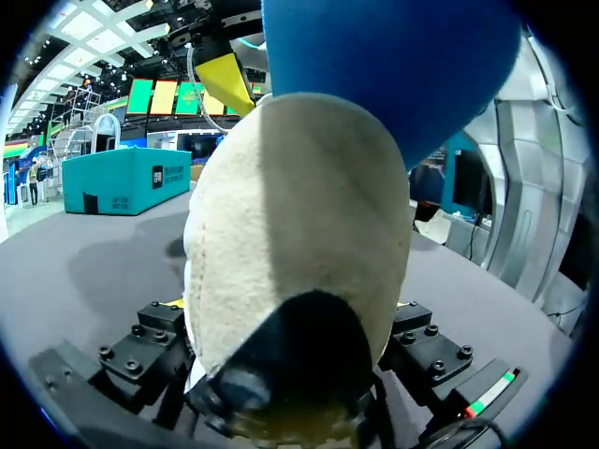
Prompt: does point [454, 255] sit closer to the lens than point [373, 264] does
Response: no

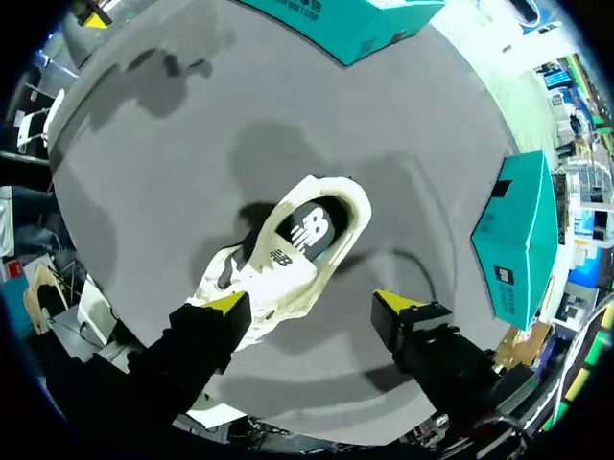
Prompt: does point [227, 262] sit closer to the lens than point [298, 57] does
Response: yes

